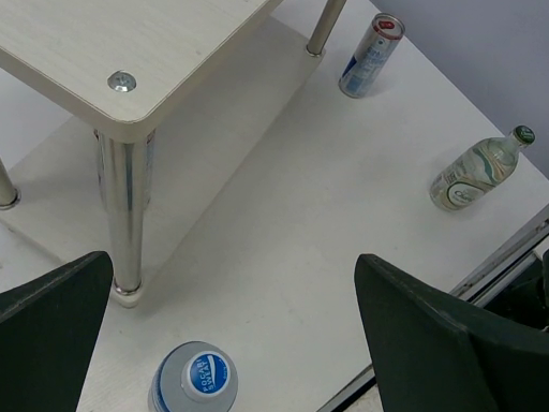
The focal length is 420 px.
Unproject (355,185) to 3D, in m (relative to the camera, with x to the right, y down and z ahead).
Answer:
(0.121, -0.031, 0.641)

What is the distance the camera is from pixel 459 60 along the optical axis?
2.774ft

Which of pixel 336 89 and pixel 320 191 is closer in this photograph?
pixel 320 191

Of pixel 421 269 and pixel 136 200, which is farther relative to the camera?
pixel 421 269

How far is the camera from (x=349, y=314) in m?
0.538

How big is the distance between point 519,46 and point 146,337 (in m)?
0.769

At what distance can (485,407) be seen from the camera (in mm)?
70

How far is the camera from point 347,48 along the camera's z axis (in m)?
0.791

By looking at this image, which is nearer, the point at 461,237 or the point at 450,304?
the point at 450,304

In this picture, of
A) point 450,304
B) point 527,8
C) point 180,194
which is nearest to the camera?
point 450,304

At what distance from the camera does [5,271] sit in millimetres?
444

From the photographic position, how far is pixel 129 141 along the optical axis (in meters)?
0.180

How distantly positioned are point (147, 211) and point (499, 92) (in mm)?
703

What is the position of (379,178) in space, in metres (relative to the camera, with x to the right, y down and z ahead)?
(0.161, -0.042, 0.661)

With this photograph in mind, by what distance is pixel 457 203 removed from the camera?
640 millimetres

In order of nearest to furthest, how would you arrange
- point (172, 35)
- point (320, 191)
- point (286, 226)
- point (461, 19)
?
point (172, 35), point (286, 226), point (320, 191), point (461, 19)

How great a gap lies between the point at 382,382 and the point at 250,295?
1.311ft

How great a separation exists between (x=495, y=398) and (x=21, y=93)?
645mm

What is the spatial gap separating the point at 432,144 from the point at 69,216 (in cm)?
58.5

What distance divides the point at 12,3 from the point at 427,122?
2.272ft

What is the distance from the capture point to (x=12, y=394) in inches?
3.30

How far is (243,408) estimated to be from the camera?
1.476 feet

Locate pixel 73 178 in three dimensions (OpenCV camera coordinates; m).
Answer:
(-0.221, -0.030, 0.448)
